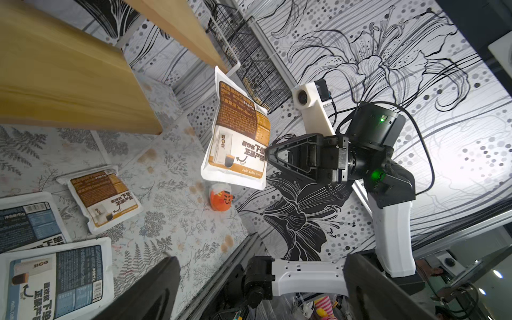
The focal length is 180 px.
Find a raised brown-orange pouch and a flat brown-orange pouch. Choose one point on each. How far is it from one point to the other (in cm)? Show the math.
Raised brown-orange pouch: pixel (238, 133), depth ≈ 20.1 cm
Flat brown-orange pouch: pixel (102, 197), depth ≈ 34.0 cm
Offset across the image ≈ 28.9 cm
Depth offset = 34.0 - 20.1 = 13.9 cm
Total distance = sqrt(offset across the image^2 + depth offset^2) = sqrt(28.9^2 + 13.9^2) = 32.1 cm
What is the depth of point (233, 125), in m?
0.197
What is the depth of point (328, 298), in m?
0.792
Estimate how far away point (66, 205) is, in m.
0.312
